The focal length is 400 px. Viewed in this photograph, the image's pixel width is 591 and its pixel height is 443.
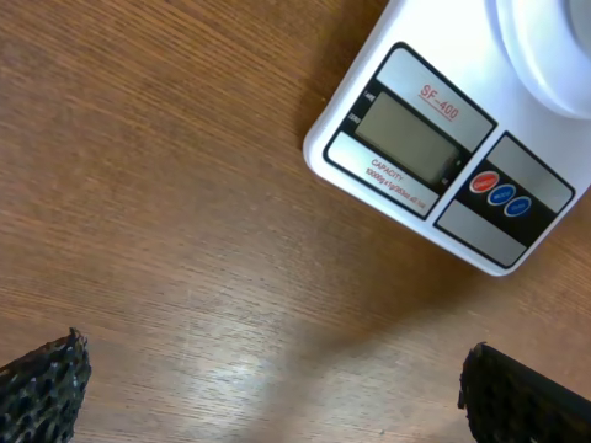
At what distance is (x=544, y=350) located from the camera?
29.8 cm

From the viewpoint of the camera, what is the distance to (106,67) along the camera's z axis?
0.484 feet

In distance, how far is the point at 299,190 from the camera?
191 millimetres

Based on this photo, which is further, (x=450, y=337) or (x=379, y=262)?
(x=450, y=337)

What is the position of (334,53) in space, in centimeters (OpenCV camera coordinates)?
(1.7, -7.3, 17.5)

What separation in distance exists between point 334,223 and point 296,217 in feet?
0.069

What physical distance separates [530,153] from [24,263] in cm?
23.8

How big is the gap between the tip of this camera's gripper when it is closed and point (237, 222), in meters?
0.099

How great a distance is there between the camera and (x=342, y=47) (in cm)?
17.5

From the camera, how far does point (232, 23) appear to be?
0.517ft

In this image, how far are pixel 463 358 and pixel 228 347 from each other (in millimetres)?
164

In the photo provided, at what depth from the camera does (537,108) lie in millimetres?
192

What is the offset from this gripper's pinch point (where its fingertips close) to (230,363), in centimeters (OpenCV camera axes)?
(-3.0, 4.1, 11.5)

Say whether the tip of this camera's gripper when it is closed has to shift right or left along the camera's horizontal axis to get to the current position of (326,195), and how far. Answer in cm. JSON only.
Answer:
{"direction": "right", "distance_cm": 1.9}

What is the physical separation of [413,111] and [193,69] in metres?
0.094

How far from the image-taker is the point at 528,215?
220 millimetres

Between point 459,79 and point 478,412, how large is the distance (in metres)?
0.135

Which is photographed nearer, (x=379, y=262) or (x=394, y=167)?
(x=394, y=167)

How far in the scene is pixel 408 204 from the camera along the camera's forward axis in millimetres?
195

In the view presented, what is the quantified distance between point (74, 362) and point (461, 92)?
6.87 inches

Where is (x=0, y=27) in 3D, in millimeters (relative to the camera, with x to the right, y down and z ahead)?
(-102, -67, 133)

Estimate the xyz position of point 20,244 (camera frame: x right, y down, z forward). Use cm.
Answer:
(-11.2, 0.9, 15.7)

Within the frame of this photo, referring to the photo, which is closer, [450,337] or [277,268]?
[277,268]

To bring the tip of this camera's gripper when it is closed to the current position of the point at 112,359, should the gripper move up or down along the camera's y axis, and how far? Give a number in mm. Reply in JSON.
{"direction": "down", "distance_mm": 32}

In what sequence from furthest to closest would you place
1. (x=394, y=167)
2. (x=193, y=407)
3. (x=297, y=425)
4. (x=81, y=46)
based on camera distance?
(x=297, y=425)
(x=193, y=407)
(x=394, y=167)
(x=81, y=46)

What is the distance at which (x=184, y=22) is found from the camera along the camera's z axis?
0.498ft

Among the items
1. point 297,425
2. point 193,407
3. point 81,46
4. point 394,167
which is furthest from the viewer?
point 297,425
